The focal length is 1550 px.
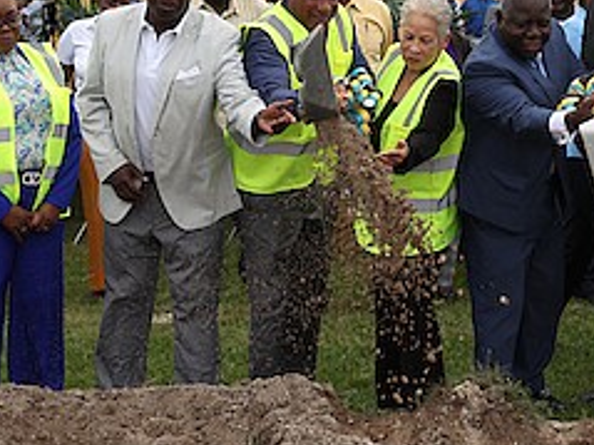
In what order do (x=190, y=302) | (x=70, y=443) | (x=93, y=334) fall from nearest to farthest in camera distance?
(x=70, y=443), (x=190, y=302), (x=93, y=334)

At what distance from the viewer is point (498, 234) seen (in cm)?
617

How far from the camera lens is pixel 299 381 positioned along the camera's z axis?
17.4ft

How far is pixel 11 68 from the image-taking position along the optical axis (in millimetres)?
6058

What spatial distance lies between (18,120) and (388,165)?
1.42 m

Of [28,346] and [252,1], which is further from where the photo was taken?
[252,1]

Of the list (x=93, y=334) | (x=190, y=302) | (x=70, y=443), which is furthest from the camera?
(x=93, y=334)

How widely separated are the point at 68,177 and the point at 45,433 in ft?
4.40

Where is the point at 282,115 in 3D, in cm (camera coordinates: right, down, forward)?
(-5, -39, 564)

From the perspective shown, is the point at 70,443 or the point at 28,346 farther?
the point at 28,346

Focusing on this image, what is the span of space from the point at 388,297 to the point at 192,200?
0.84m

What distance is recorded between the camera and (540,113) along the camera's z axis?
5866 mm

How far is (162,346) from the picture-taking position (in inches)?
314

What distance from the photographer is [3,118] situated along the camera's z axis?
596 cm

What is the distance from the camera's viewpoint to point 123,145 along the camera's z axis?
5.99 meters

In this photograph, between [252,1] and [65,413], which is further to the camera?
[252,1]

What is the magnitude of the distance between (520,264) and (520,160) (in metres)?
0.42

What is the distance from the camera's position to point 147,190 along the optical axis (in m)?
6.03

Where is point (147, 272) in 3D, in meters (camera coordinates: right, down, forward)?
(-0.58, 0.19, 6.15)

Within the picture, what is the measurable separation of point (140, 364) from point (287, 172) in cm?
99

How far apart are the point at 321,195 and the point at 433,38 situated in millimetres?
758

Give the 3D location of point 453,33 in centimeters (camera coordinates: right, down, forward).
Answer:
(89, -108, 880)

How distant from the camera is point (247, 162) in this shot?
6.03 metres
